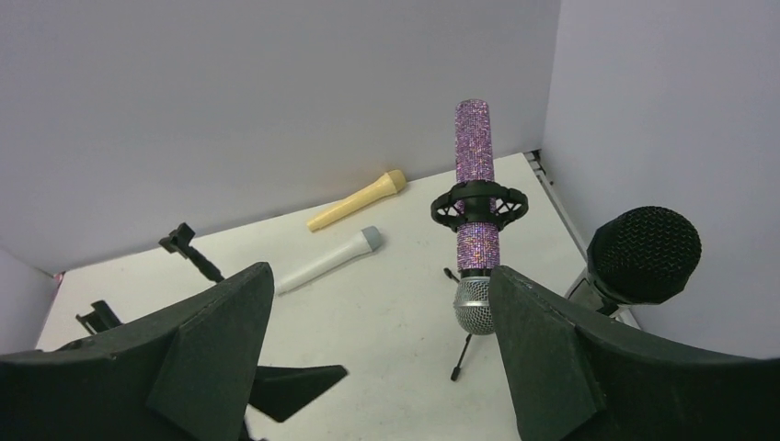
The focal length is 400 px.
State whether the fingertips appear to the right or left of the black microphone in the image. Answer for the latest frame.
left
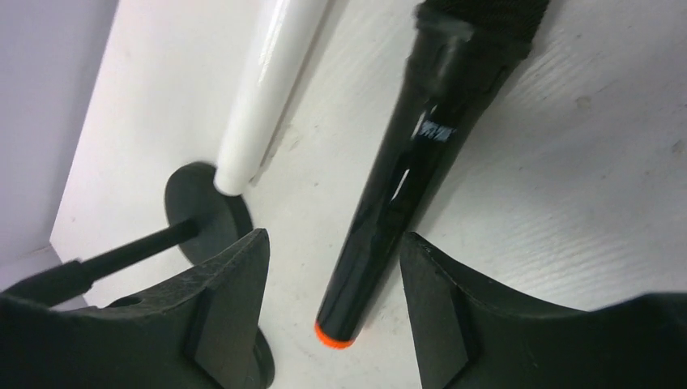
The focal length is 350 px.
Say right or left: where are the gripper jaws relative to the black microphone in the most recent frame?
left
